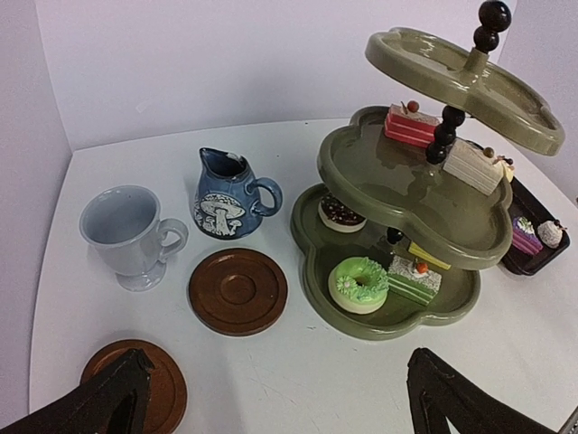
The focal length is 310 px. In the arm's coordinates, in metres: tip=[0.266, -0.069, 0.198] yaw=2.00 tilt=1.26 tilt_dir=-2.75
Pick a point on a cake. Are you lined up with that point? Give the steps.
Cake: at (414, 282)
Spot straight below the gripper: (257, 429)
Offset right in the image ≈ 0.170 m
Offset up in the image ≈ 0.146 m
Image right, in the arm's axes = (cos(yaw), sin(yaw)) = (cos(2.00), sin(2.00)) = (-0.416, 0.909)
Image up, in the arm's axes = (-sin(yaw), cos(yaw)) = (-0.909, -0.416)
Move = offset right · image right + offset up · image up = 0.170 · (-0.416, 0.909) + 0.146 · (-0.909, -0.416) = (-0.203, 0.094) m
Target = tip + move = (0.266, -0.069) + (-0.203, 0.094) = (0.063, 0.025) m
Length of the move = √((-0.203)² + 0.094²) = 0.224 m
Lined up (within 0.02 m)? 0.224 ≥ 0.02, so no
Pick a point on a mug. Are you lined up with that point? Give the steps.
Mug: at (121, 225)
Spot straight below the gripper: (257, 429)
Offset right in the image ≈ -0.164 m
Offset up in the image ≈ 0.186 m
Image right, in the arm's axes = (cos(yaw), sin(yaw)) = (cos(2.00), sin(2.00)) = (-0.416, 0.909)
Image up, in the arm's axes = (-sin(yaw), cos(yaw)) = (-0.909, -0.416)
Move = offset right · image right + offset up · image up = -0.164 · (-0.416, 0.909) + 0.186 · (-0.909, -0.416) = (-0.101, -0.226) m
Target = tip + move = (0.266, -0.069) + (-0.101, -0.226) = (0.165, -0.295) m
Length of the move = √((-0.101)² + (-0.226)²) = 0.248 m
Lined up (within 0.02 m)? 0.248 ≥ 0.02, so no
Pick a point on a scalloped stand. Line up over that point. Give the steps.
Scalloped stand: at (326, 248)
Spot straight below the gripper: (257, 429)
Offset right in the image ≈ 0.078 m
Offset up in the image ≈ 0.215 m
Image right, in the arm's axes = (cos(yaw), sin(yaw)) = (cos(2.00), sin(2.00)) = (-0.416, 0.909)
Image up, in the arm's axes = (-sin(yaw), cos(yaw)) = (-0.909, -0.416)
Move = offset right · image right + offset up · image up = 0.078 · (-0.416, 0.909) + 0.215 · (-0.909, -0.416) = (-0.228, -0.019) m
Target = tip + move = (0.266, -0.069) + (-0.228, -0.019) = (0.038, -0.088) m
Length of the move = √((-0.228)² + (-0.019)²) = 0.229 m
Lined up already (within 0.02 m)? 0.229 ≥ 0.02, so no
